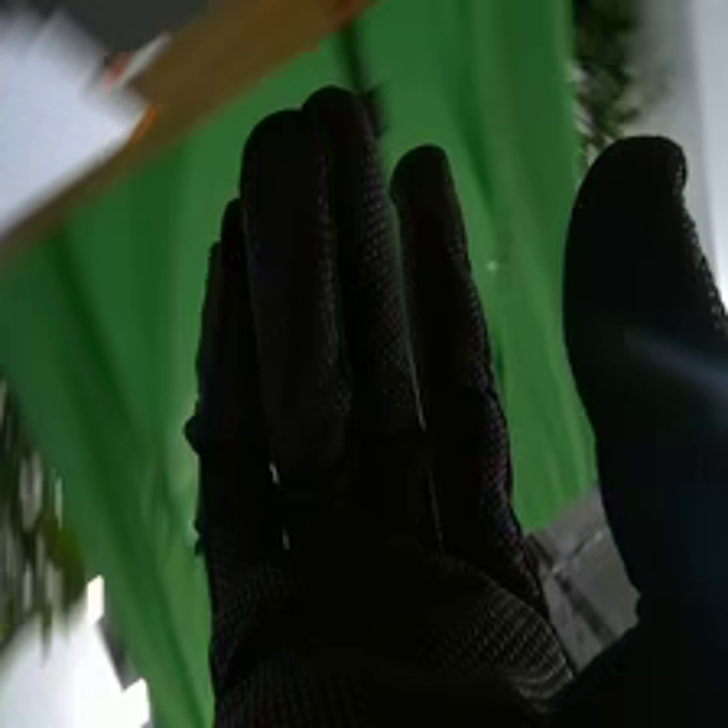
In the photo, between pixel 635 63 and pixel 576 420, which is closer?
pixel 576 420

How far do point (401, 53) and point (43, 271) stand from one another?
121.3 centimetres

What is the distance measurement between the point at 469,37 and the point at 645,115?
6.255ft

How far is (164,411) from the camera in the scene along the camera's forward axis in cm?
125.0

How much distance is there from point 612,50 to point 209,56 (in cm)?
290.1

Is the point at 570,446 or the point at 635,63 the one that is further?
the point at 635,63

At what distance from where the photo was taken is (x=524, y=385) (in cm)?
146.7

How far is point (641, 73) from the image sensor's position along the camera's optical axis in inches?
93.06

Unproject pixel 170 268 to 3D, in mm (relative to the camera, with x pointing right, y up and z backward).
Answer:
(-651, 174, -1209)

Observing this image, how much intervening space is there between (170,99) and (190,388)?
106.5 centimetres

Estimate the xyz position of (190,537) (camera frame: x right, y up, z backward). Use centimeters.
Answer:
(-63.1, -35.4, -130.0)

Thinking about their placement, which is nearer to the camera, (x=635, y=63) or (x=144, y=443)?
(x=144, y=443)

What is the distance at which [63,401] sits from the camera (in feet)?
3.890

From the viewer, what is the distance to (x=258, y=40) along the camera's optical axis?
1.054ft

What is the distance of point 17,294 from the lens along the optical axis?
3.731ft

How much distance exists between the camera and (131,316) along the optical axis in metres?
1.204

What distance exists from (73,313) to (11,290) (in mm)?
167

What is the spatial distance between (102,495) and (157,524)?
182 mm

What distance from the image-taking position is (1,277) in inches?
44.36

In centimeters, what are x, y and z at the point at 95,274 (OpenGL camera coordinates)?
(-87.5, 15.7, -117.2)

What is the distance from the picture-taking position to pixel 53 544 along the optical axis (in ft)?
7.602
